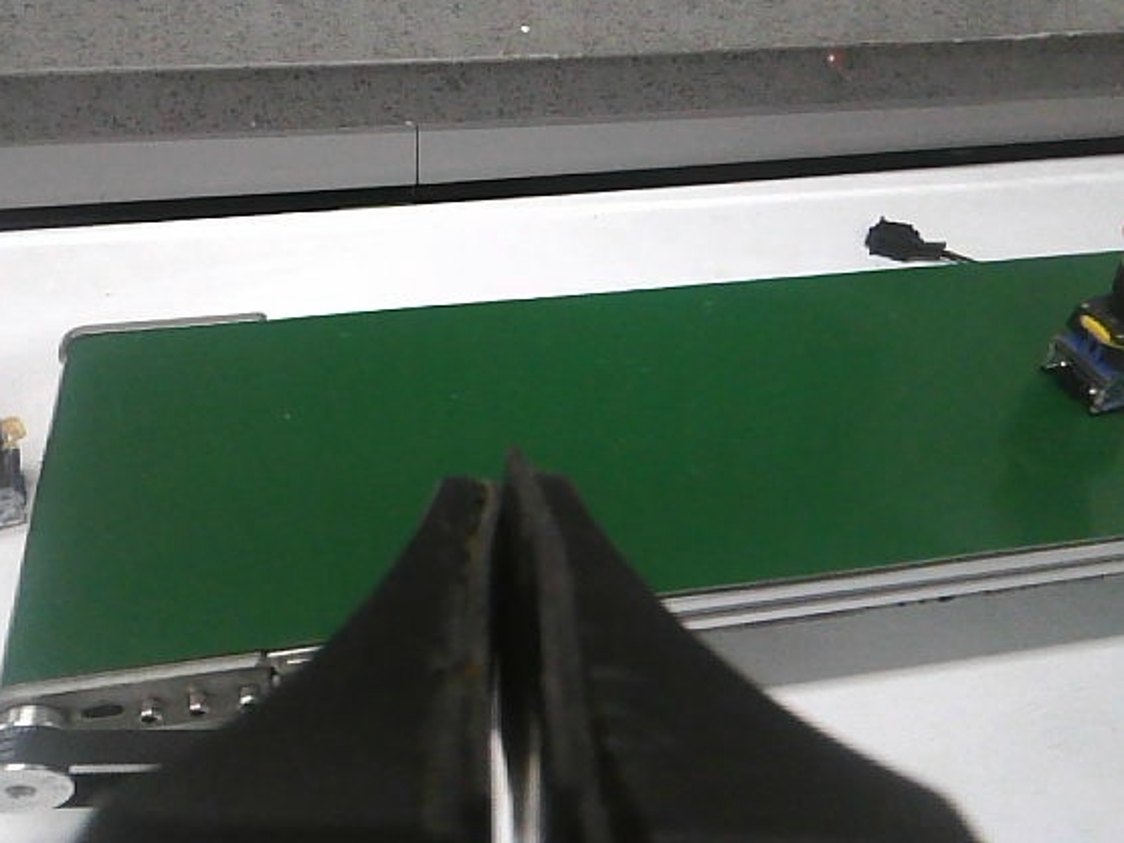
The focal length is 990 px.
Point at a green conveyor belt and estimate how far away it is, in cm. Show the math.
Location: (765, 429)
Edges: (35, 512), (1045, 378)
Span in the image = √((1045 − 35)² + (512 − 378)²) = 1019 px
Physical span ≈ 38.5 cm
Depth = focal length × physical span ÷ span in the image = 990 × 38.5 ÷ 1019 = 37.4 cm
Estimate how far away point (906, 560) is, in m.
0.336
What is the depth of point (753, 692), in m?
0.072
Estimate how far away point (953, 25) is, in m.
0.586
